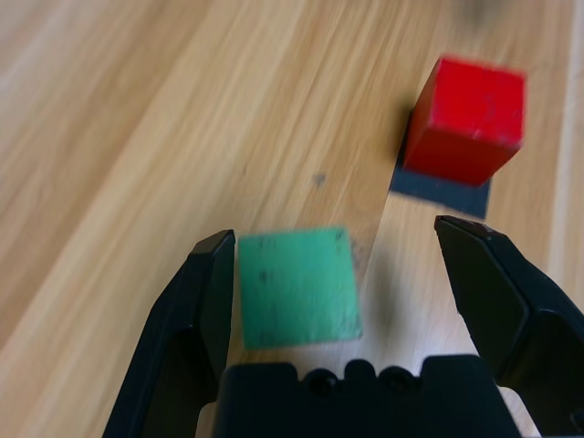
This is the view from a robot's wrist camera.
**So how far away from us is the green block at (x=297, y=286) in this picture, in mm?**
Approximately 123 millimetres.

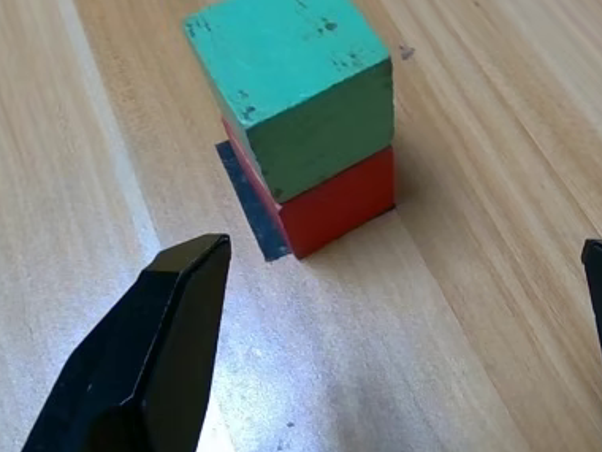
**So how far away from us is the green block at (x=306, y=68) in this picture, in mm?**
Approximately 150 millimetres.

